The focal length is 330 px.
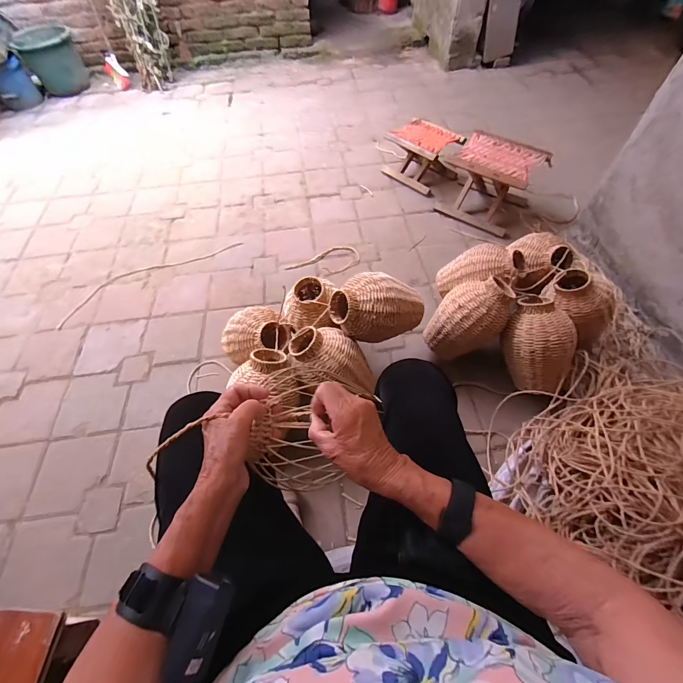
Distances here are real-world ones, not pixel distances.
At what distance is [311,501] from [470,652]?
630 mm

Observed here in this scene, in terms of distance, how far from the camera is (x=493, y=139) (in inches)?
54.76

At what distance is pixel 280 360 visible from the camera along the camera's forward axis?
0.788 m

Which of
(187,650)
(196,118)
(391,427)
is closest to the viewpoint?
(187,650)

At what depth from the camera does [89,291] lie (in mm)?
1257

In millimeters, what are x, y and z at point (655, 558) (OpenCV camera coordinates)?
(628, 434, 666)

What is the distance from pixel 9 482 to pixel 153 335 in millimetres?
528

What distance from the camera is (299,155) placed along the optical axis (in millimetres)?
1804

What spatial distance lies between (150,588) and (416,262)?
1.249 m

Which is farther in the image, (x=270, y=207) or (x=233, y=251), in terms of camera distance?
(x=270, y=207)

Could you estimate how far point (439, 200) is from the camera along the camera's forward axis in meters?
1.529

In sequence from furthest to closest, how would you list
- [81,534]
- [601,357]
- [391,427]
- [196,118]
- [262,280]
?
1. [196,118]
2. [262,280]
3. [601,357]
4. [81,534]
5. [391,427]

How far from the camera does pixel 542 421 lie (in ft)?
2.960

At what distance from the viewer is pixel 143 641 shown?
0.852 ft

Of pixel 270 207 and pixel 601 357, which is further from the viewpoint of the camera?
pixel 270 207

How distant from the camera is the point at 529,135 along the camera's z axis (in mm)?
1984

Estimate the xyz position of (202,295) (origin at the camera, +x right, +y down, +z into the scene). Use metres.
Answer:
(-0.520, -0.173, 1.249)

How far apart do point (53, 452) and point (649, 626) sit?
1238 mm

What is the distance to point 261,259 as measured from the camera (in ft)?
4.414

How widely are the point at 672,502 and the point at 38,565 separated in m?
1.371

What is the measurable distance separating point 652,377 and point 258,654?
1358 mm

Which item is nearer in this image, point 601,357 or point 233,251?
point 601,357

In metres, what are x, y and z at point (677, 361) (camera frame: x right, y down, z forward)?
(1.066, 0.063, 1.056)
